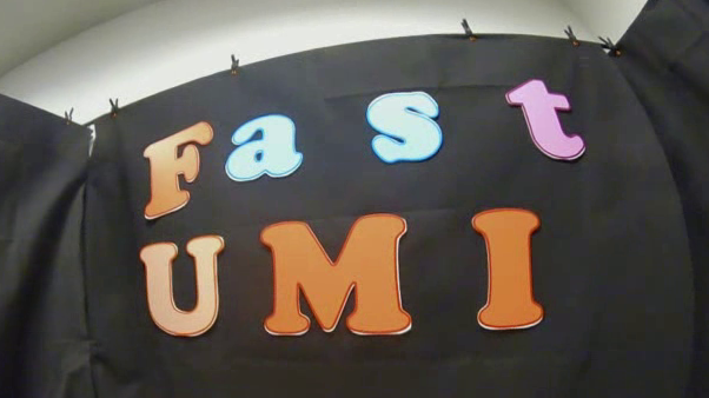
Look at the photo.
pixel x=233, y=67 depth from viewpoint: 47.8 in
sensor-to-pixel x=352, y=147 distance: 38.9 in
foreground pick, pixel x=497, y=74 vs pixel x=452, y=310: pixel x=452, y=310
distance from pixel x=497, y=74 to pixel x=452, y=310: 29.7 in
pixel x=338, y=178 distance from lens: 37.9 in
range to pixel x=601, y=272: 29.9 in
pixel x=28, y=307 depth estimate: 29.6 in
